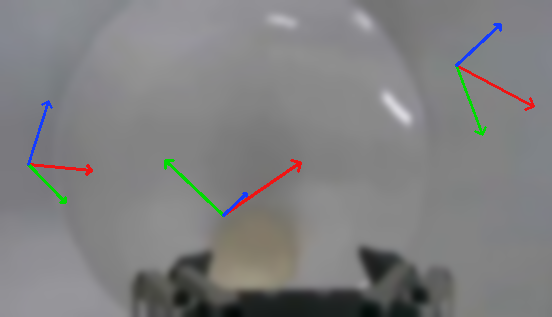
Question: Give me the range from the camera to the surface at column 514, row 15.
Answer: ~391 millimetres

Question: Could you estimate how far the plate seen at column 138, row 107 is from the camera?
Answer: ~283 millimetres

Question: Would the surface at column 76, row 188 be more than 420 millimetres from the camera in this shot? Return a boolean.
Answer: False

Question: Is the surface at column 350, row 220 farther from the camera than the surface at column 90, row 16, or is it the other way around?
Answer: The surface at column 350, row 220

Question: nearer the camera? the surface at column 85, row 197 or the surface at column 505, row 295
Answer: The surface at column 85, row 197

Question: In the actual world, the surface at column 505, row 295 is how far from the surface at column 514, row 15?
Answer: ~310 millimetres

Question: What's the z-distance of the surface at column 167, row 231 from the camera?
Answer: ~296 millimetres

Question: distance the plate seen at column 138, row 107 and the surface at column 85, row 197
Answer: ~79 millimetres

